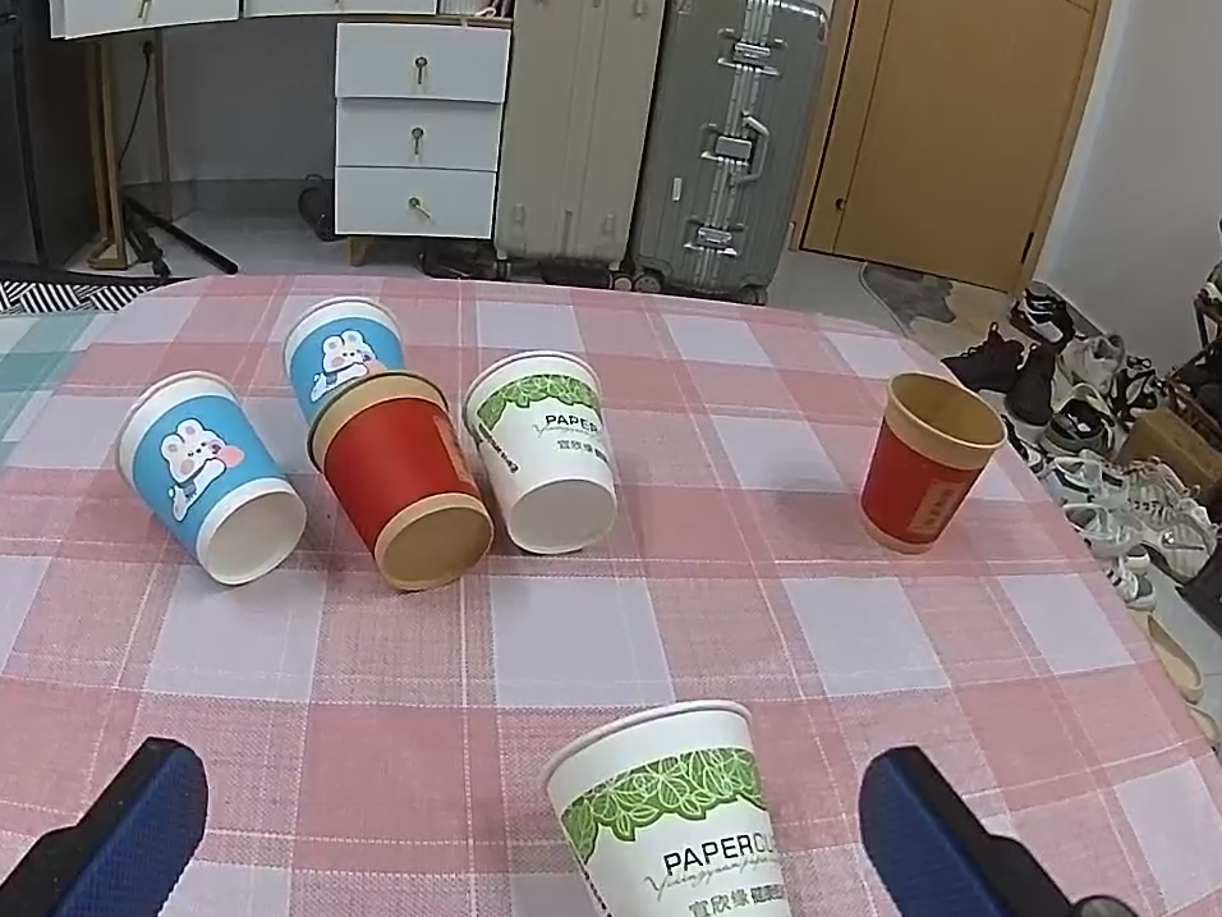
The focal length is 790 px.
Which direction, right or left, would the red cup at x=385, y=446 need to go to end up on the other side of the white-green cup at x=655, y=798 as seen by the camera?
right
If this scene were split into depth-ordered layers for compositing, would the layer for the white-green cup at x=655, y=798 sit below the layer for the red cup at x=385, y=446?
no
Which side edge of the image is the red cup at x=385, y=446 not nearer to than the white-green cup at x=655, y=798, left or right?
right
